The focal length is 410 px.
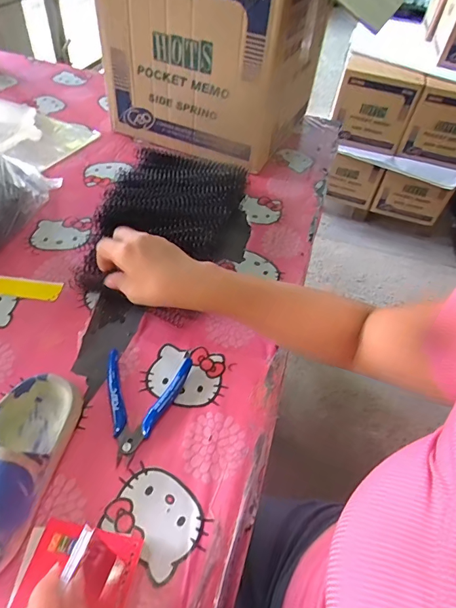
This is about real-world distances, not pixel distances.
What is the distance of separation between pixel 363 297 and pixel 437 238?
57.9cm

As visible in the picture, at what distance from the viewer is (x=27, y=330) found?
459mm

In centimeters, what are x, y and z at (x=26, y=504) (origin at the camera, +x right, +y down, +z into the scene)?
(-15.7, 15.7, 31.7)

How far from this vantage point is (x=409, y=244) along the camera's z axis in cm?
196.0

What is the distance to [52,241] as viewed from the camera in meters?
0.563

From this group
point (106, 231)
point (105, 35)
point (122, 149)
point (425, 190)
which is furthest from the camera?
point (425, 190)

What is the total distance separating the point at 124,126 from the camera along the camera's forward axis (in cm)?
75.9

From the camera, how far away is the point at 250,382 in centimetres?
43.8

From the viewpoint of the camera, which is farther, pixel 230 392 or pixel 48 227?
pixel 48 227

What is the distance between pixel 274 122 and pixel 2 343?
0.541 metres

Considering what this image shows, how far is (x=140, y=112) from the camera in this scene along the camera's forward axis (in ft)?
2.386

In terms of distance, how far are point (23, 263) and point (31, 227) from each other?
0.230ft

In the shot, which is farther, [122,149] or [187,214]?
[122,149]

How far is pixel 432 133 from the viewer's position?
1.570 meters

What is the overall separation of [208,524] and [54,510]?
129 mm

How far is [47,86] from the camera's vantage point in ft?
3.033

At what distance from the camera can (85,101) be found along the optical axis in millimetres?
868

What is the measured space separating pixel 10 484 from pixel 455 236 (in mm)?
2158

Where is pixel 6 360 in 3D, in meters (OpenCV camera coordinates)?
(-0.235, 0.060, 0.431)

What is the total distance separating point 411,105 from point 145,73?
1237 millimetres

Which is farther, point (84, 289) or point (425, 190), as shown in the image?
point (425, 190)

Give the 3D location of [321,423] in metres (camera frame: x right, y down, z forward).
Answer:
(0.308, 0.395, 1.342)

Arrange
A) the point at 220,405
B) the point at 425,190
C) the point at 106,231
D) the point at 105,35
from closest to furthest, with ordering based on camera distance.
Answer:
the point at 220,405, the point at 106,231, the point at 105,35, the point at 425,190
